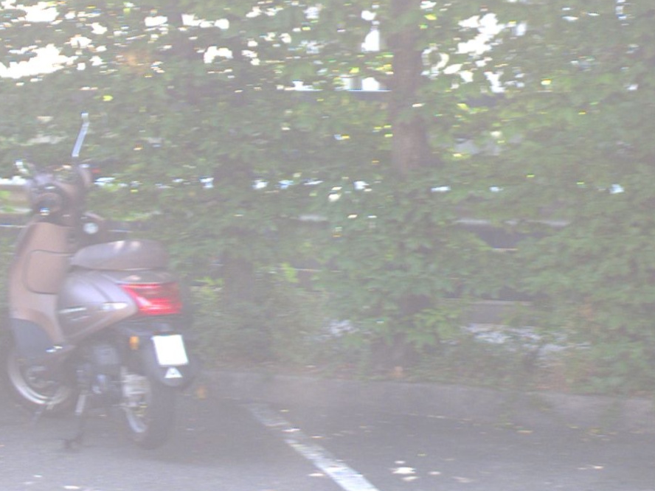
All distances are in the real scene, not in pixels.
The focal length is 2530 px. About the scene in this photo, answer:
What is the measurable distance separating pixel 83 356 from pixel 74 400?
0.87 meters

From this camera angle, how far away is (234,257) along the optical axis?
12.1 metres

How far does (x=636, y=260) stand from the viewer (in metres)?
11.0

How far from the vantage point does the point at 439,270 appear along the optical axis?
454 inches

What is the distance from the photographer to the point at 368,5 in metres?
11.7

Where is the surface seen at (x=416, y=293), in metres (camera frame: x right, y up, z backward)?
(0.41, -0.21, -11.51)

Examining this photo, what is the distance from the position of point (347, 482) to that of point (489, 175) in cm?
225

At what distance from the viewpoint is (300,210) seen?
11.9 metres

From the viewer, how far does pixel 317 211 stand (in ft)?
39.4

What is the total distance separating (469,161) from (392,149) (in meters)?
0.42

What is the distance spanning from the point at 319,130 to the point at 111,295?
193 cm

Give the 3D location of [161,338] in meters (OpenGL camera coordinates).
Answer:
(-0.66, -0.37, -10.04)

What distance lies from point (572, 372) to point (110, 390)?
2507mm

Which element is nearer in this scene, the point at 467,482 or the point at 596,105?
the point at 467,482

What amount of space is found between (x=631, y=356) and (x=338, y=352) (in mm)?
1792

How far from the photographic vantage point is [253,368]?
12237mm

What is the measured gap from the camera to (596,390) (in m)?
11.0

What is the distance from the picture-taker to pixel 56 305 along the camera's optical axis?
11.2 m

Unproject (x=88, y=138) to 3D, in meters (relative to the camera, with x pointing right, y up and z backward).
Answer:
(-1.17, 0.52, -12.30)
